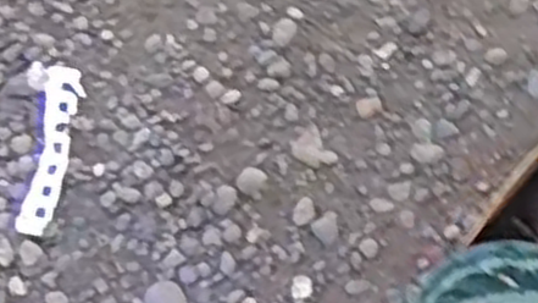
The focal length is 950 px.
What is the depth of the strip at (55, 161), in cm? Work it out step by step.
Opposite edges: (67, 66), (35, 237)
Actual size ≈ 9.9 cm
Size in the image = √((67 − 35)² + (237 − 66)²) = 174 px
Distance = focal length × actual size ÷ size in the image = 950 × 9.9 ÷ 174 = 54.1 cm
